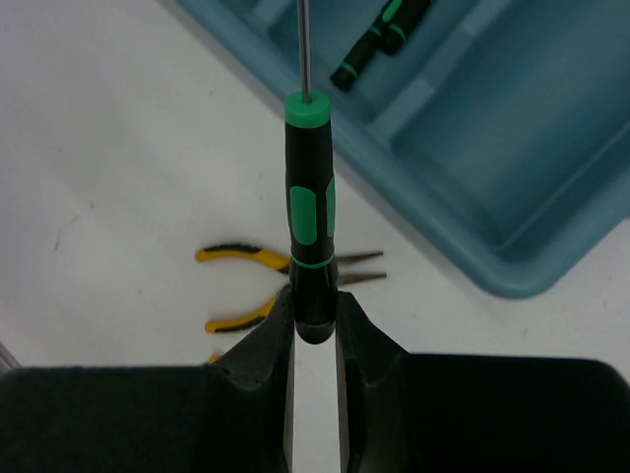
Q1. What's nearer the camera in this picture, pixel (275, 191) or pixel (308, 226)? Tell me briefly.
A1. It looks like pixel (308, 226) is nearer.

Q2. Camera distance of pixel (299, 206)? Use inches. A rough figure will do. Tell me briefly.
A2. It's 4 inches away.

Q3. Need to know the nearer one: pixel (511, 269) or pixel (378, 72). Tell me briefly.
A3. Pixel (511, 269) sits closer.

Q4. Between pixel (216, 293) and pixel (275, 191), how far is it? Use inches. A rough figure will do. Tell me briefly.
A4. Roughly 4 inches in a straight line.

Q5. need distance pixel (308, 226) to pixel (378, 72)
Use inches. A rough figure will do. Tell me briefly.
A5. That's roughly 9 inches.

Q6. How far does the camera sit from pixel (146, 189)? Use inches. A rough figure will do. Tell me briefly.
A6. That's 14 inches.

